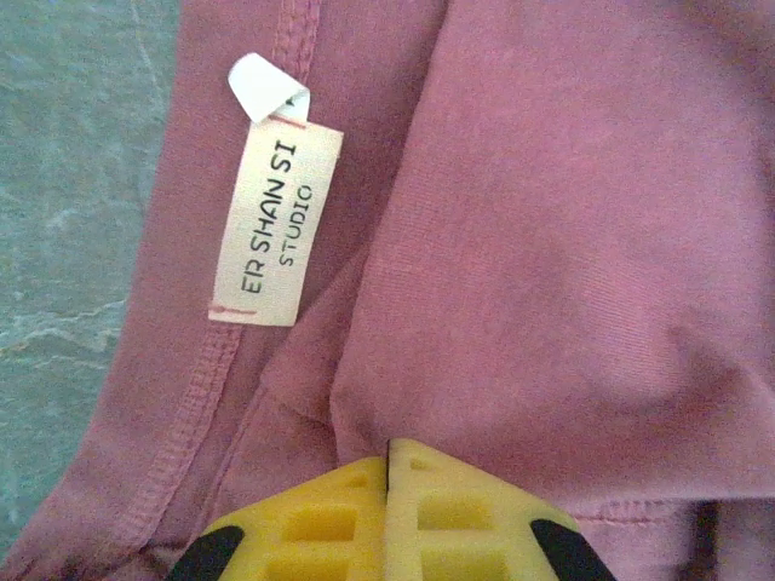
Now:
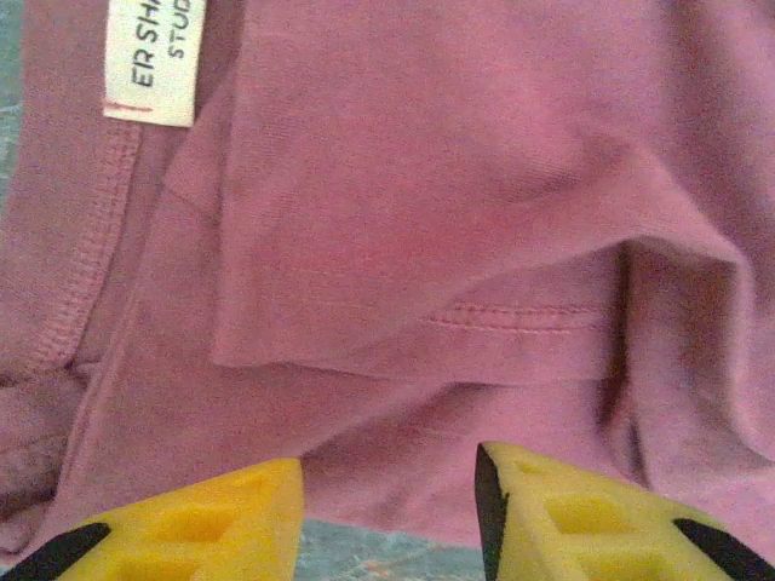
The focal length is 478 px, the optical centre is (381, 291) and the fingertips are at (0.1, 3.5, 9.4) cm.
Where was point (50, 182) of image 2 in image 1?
[146, 374]
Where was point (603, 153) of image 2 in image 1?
[710, 372]
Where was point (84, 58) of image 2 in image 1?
[196, 268]
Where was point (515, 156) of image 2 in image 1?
[620, 373]
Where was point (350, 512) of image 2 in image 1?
out of view
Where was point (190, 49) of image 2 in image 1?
[300, 257]
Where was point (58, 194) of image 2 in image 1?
[153, 386]
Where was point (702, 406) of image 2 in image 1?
out of view
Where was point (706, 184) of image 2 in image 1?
out of view
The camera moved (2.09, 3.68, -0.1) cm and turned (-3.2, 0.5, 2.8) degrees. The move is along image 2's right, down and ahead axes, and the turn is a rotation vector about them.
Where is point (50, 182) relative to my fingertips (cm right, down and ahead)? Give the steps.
In image 1: (146, 374)
Lens distortion: small
Without the rotation = (146, 374) rotated by (3.2, -0.5, -2.8) degrees = (147, 358)
Parallax in y = 358 - 182 = 176 px
Pixels from centre = 358 - 291 = 67 px
Depth = (focal length · move down - pixels from centre · move ahead) / parallax = (478 · 3.68 - 67 · (-0.1)) / 176 = (1759.04 - (-6.7)) / 176 = 1765.74 / 176 = 10.0 cm
Right of the camera = (x - centre x) · depth / focal length = (50 - 381) · 10.0 / 478 = -6.9 cm
Down from the camera = (y - centre y) · depth / focal length = (182 - 291) · 10.0 / 478 = -2.3 cm
From the fingertips = (right, down, depth) - fingertips = (-6.9, -2.3, 10.0) - (0.1, 3.5, 9.4) = (-7.0, -5.8, 0.6) cm
Would closing now pinch that exact spot? no
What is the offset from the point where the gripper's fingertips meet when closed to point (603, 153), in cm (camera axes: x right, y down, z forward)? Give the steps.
In image 1: (710, 372)
Lens distortion: small
Without the rotation = (710, 372) rotated by (3.2, -0.5, -2.8) degrees = (705, 329)
Parallax in y = 329 - 153 = 176 px
Pixels from centre = 329 - 291 = 38 px
Depth = (focal length · move down - pixels from centre · move ahead) / parallax = (478 · 3.68 - 38 · (-0.1)) / 176 = (1759.04 - (-3.8)) / 176 = 1762.84 / 176 = 10.0 cm
Right of the camera = (x - centre x) · depth / focal length = (603 - 381) · 10.0 / 478 = 4.6 cm
Down from the camera = (y - centre y) · depth / focal length = (153 - 291) · 10.0 / 478 = -2.9 cm
From the fingertips = (right, down, depth) - fingertips = (4.6, -2.9, 10.0) - (0.1, 3.5, 9.4) = (4.5, -6.4, 0.6) cm
Would closing now pinch that exact spot? no
